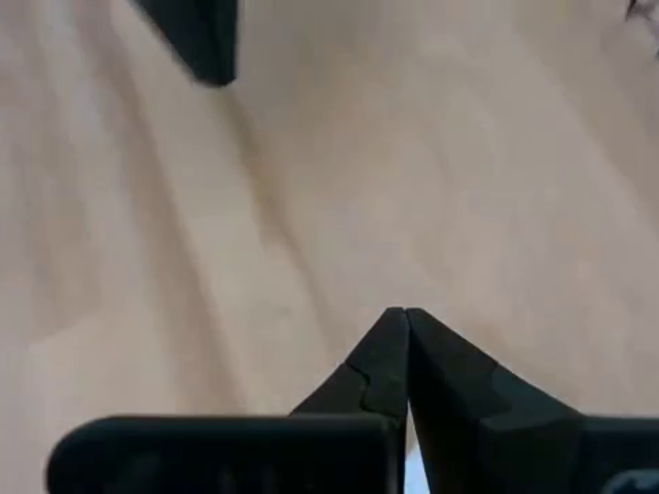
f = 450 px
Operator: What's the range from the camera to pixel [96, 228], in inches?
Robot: Close to 8.8in.
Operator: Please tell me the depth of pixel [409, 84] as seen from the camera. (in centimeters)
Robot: Estimated at 21.4cm.
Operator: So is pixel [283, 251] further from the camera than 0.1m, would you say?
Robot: Yes
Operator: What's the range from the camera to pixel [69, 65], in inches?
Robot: Approximately 10.1in.
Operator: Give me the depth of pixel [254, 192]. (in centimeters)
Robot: Roughly 21.3cm from the viewpoint.
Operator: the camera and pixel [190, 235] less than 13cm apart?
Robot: No
